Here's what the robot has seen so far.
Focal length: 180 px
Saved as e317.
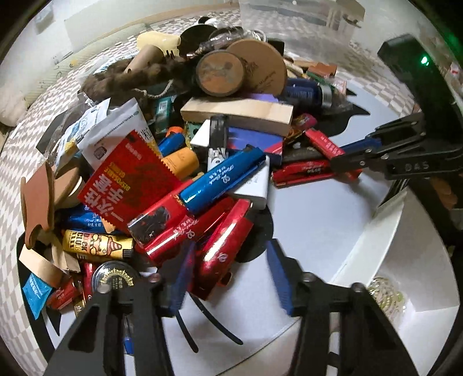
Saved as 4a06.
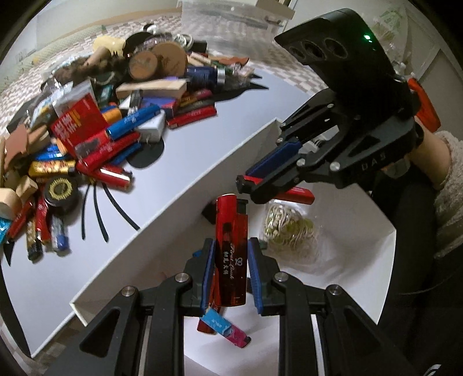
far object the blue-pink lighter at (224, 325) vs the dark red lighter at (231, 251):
The blue-pink lighter
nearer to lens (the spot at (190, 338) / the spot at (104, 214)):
The spot at (190, 338)
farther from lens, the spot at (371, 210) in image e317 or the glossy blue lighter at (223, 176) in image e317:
The spot at (371, 210) in image e317
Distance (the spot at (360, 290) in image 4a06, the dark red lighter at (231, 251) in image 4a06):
8.7 inches
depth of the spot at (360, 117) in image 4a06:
3.5 inches
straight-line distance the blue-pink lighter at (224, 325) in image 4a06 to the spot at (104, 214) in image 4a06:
7.3 inches
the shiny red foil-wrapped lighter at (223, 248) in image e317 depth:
4.6 inches
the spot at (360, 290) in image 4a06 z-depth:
6.9 inches
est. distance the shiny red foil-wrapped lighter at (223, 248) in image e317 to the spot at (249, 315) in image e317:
2.5 inches
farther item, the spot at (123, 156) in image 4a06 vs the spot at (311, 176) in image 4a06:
The spot at (123, 156) in image 4a06
